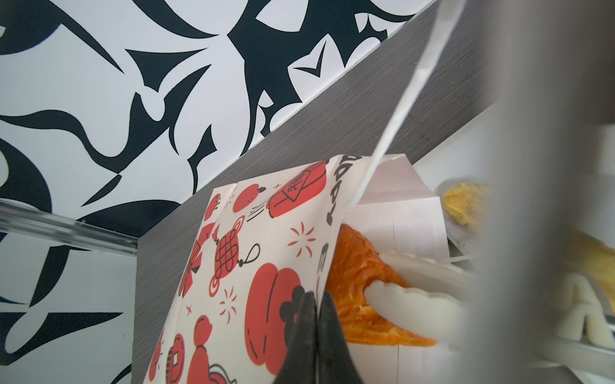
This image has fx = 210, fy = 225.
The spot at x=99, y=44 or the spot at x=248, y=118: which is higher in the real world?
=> The spot at x=99, y=44.
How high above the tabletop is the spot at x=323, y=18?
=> 9.7 cm.
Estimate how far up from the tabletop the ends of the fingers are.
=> 19.8 cm.
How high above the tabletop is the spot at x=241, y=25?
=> 17.0 cm.
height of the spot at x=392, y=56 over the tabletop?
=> 0.0 cm.
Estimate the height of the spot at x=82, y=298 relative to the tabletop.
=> 4.9 cm.
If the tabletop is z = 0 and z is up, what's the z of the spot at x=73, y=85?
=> 24.7 cm.
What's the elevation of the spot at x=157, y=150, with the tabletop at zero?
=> 10.7 cm.
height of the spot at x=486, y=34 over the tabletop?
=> 0.0 cm.
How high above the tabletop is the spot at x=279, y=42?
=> 11.3 cm.
